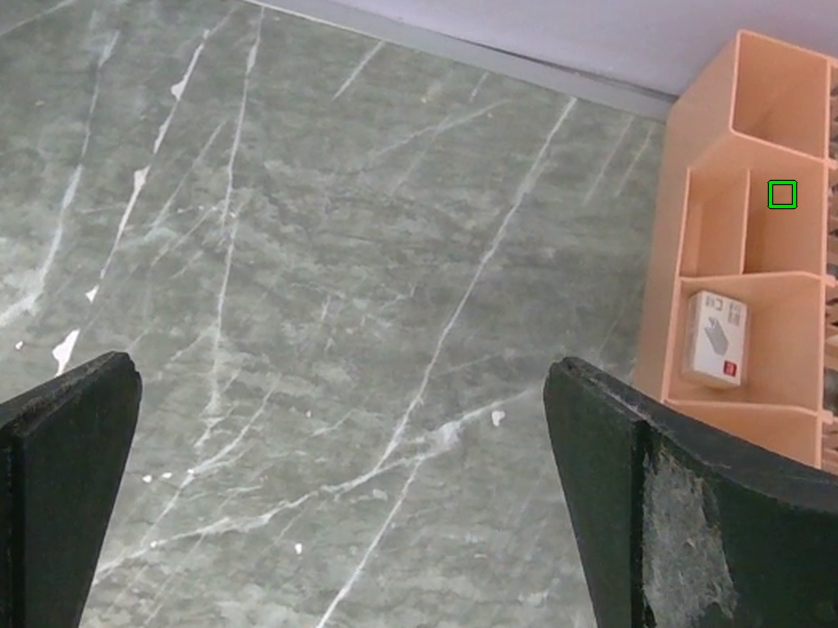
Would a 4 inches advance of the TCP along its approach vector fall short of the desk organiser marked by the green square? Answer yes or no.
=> yes
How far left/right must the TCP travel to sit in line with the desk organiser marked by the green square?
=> 10.7 inches right
